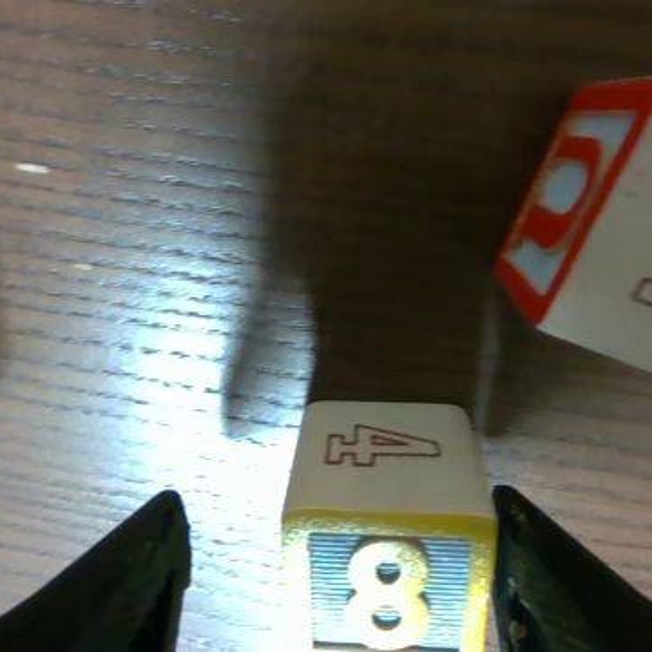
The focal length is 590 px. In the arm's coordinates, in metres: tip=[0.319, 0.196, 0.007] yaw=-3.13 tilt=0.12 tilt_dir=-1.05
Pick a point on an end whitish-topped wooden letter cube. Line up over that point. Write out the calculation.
End whitish-topped wooden letter cube: pixel (390, 518)
Going straight down, the gripper lands at: (325, 539)
Offset right in the picture ≈ 0.009 m
Offset up in the picture ≈ 0.015 m
Picture right, in the arm's axes = (cos(yaw), sin(yaw)) = (cos(-3.13), sin(-3.13)) = (-1.000, -0.012)
Picture up, in the arm's axes = (-sin(yaw), cos(yaw)) = (0.012, -1.000)
Move = offset right × picture right + offset up × picture up = 0.009 × (-1.000, -0.012) + 0.015 × (0.012, -1.000) = (-0.009, -0.015) m
New position = tip + move = (0.319, 0.196) + (-0.009, -0.015) = (0.310, 0.181) m
Length of the move = √((-0.009)² + (-0.015)²) = 0.017 m
Lined up before the move (within 0.02 m)? 0.017 < 0.02, so yes
